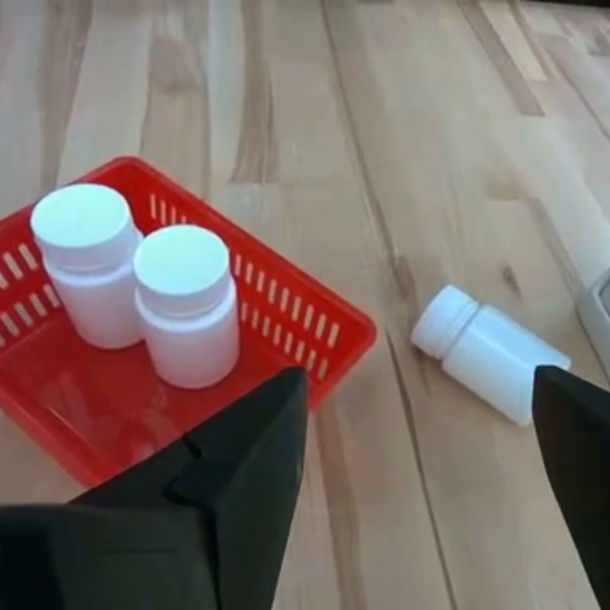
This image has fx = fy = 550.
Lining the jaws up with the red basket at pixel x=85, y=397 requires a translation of 14.2 centimetres left and 7.0 centimetres down.
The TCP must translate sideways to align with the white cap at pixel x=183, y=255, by 8.6 centimetres left.
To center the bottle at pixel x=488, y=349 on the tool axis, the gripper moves 3.9 centimetres right and 5.5 centimetres down.
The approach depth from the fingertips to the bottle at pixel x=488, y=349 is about 13.6 centimetres.
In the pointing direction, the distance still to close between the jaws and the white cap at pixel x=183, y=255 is 10.8 centimetres.
